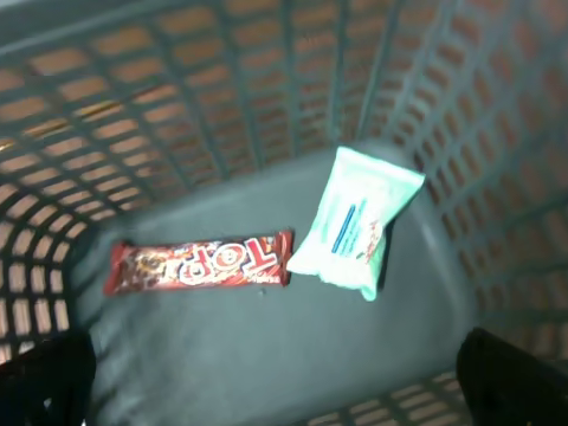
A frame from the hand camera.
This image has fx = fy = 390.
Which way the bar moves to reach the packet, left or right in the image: right.
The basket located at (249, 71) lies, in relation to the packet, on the left side of it in the image.
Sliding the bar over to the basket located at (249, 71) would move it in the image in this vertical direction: up.
